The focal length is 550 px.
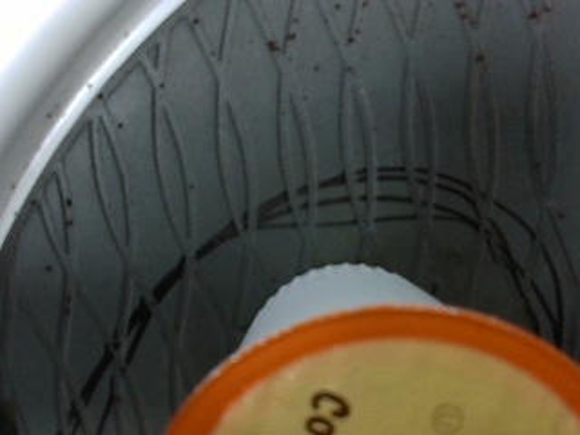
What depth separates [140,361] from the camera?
9.6 centimetres

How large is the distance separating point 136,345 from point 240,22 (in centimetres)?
5.6

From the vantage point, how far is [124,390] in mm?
97

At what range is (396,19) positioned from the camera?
0.280 ft

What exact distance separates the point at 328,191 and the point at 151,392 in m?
0.047

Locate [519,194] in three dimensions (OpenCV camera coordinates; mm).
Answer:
(36, -4, 91)

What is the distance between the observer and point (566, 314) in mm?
95

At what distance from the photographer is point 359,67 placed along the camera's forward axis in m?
0.087

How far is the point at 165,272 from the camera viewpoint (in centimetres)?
9.3

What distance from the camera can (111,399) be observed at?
9.7 centimetres

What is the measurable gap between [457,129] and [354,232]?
0.077ft

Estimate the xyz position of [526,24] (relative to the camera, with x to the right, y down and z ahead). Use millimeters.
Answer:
(35, -29, 86)

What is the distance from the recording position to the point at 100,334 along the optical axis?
0.312 ft

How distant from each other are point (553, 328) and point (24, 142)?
9.1 centimetres

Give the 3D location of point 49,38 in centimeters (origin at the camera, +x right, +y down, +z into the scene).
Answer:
(-3.5, -2.5, 7.9)

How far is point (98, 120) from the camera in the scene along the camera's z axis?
0.088m

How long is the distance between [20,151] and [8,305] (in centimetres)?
2.7

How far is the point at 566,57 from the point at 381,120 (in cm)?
3.0
